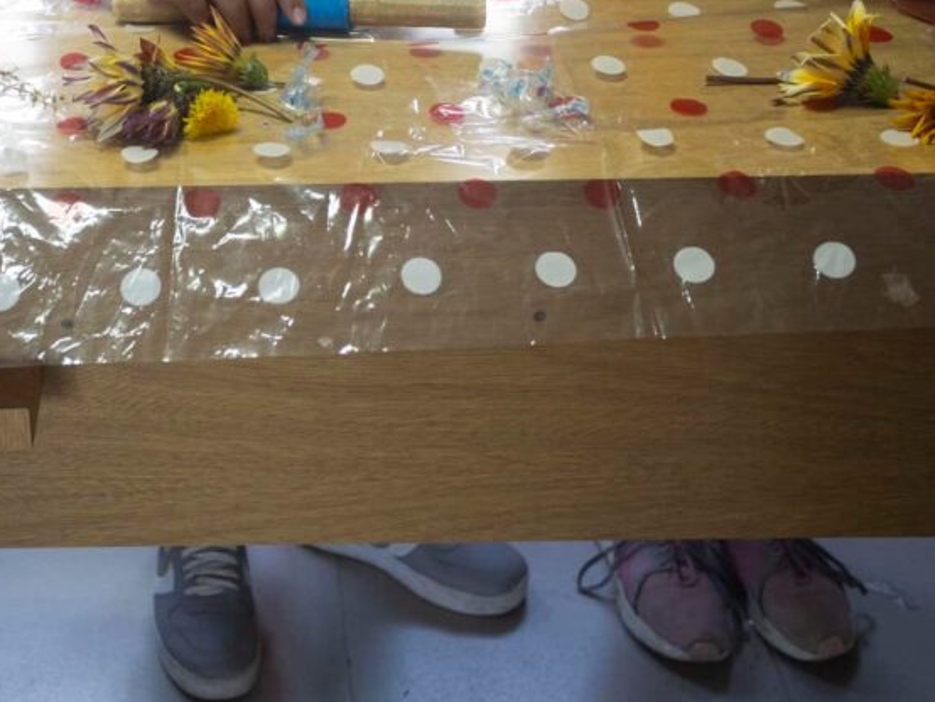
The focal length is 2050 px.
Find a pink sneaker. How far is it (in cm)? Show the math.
Location: (672, 596)
Endpoints: (601, 554), (738, 638)
Span in the image = sqrt((738 - 601)^2 + (638 - 554)^2) = 161 px
Real span: about 16.9 cm
Depth = focal length * real span / span in the image = 2050 * 16.9 / 161 = 215.2 cm
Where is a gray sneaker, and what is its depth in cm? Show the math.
Location: (449, 572)
Endpoints: (314, 547), (525, 586)
Span in the image = sqrt((525 - 314)^2 + (586 - 547)^2) = 215 px
Real span: about 23.3 cm
Depth = focal length * real span / span in the image = 2050 * 23.3 / 215 = 222.2 cm
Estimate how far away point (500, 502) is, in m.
1.75
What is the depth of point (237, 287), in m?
1.56
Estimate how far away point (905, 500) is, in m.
1.75
